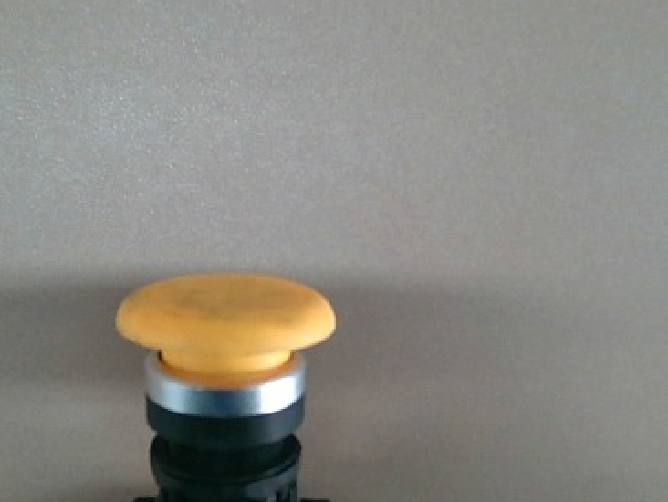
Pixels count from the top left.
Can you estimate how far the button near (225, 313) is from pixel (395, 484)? 9.6cm.
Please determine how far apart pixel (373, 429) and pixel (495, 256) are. 6.1cm.
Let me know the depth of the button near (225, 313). 13.7cm.
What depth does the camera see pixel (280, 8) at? 19.4cm.
